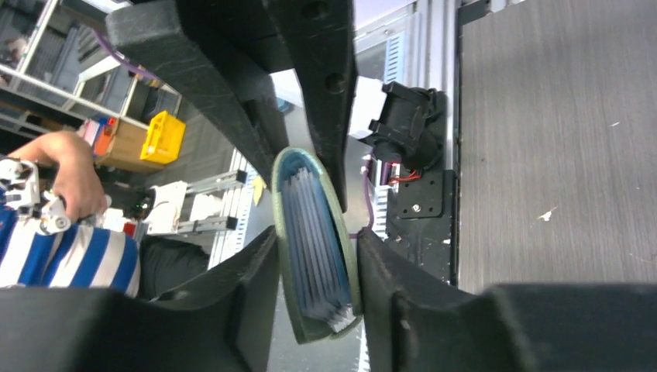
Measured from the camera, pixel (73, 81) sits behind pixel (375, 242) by 2891 mm.
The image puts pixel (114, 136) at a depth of 3058 mm.
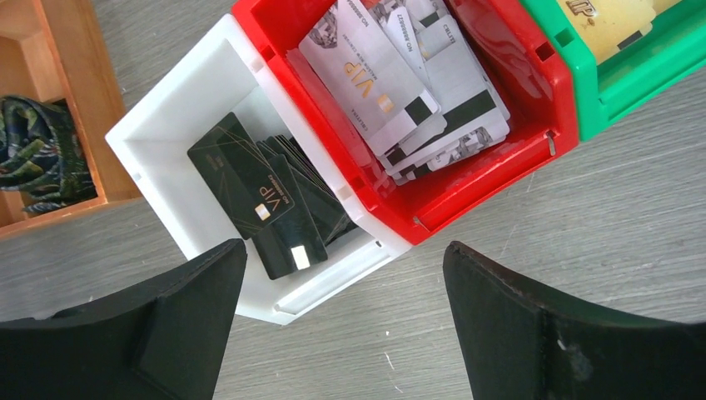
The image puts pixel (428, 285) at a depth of 281 mm.
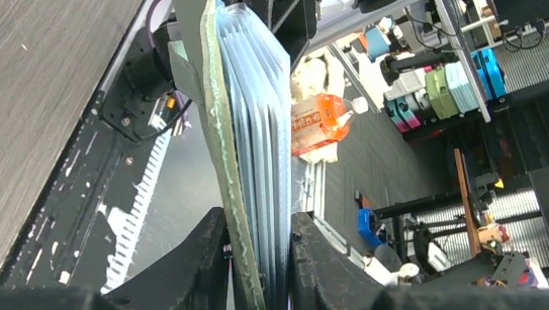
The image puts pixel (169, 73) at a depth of 599 mm.
